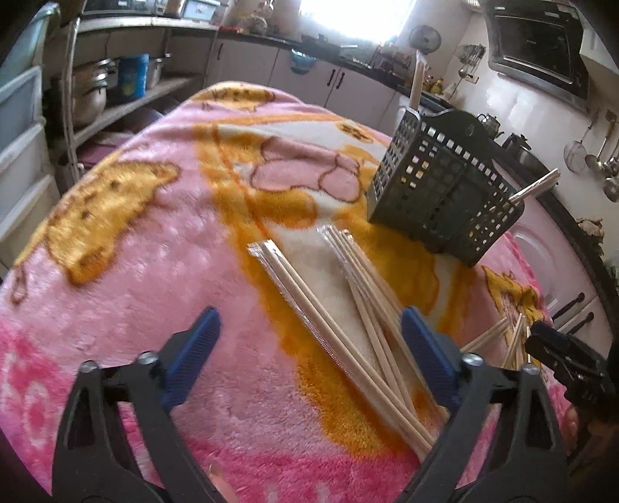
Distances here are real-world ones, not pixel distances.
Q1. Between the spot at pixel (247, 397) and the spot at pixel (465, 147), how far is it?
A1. 33.3 centimetres

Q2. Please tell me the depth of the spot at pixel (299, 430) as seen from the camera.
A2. 10.0 centimetres

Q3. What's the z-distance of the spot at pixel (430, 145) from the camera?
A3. 18.5 centimetres

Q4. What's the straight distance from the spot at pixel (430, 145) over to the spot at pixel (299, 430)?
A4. 23.9 centimetres

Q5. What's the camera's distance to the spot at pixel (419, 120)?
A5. 17.9 centimetres

